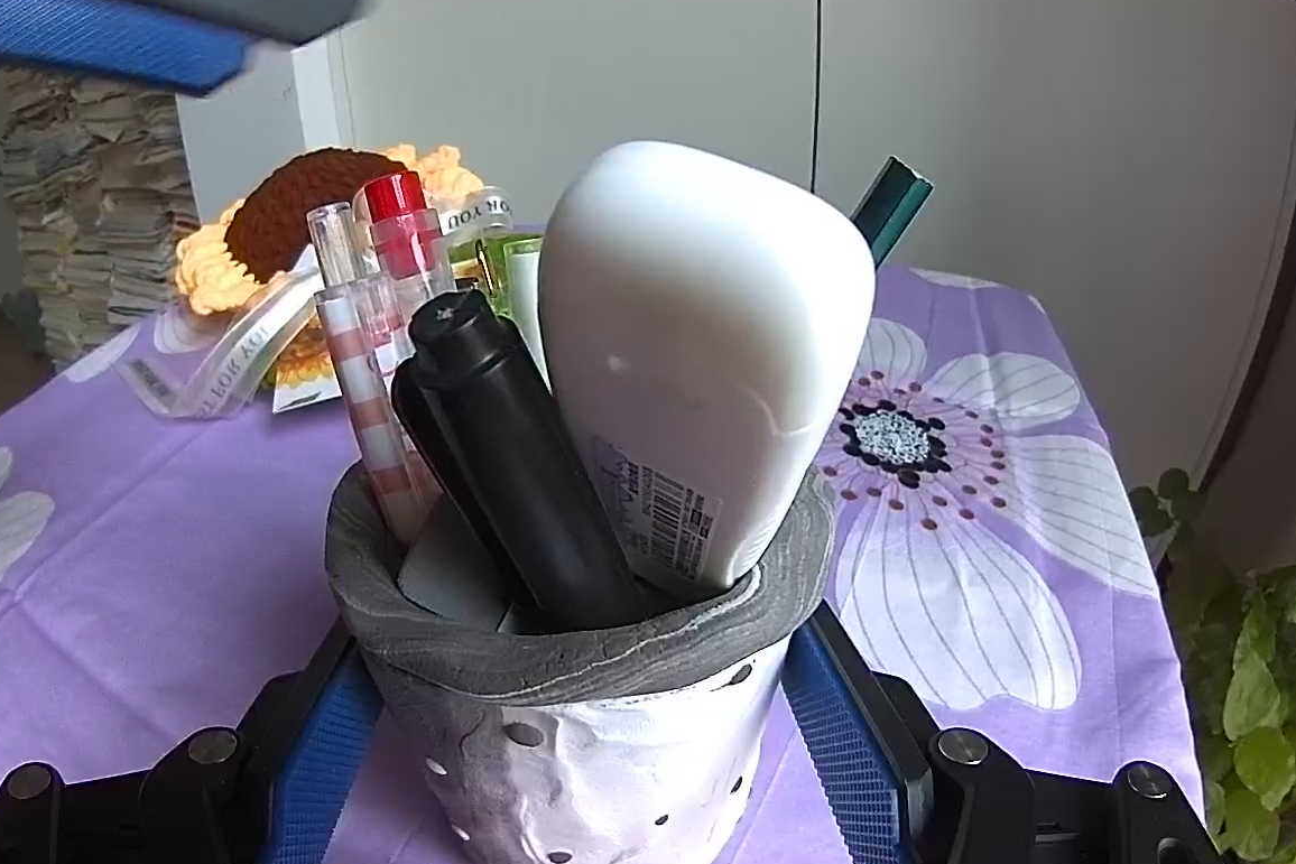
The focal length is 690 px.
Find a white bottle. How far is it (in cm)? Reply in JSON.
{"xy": [695, 333], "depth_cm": 5.1}
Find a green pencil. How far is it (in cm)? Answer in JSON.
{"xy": [892, 200], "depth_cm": 7.7}
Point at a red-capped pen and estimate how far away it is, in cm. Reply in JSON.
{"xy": [400, 221], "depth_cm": 8.8}
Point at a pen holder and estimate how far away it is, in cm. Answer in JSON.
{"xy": [595, 795], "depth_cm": 8.7}
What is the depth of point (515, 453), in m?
0.065
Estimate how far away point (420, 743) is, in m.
0.093
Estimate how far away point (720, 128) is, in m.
0.603
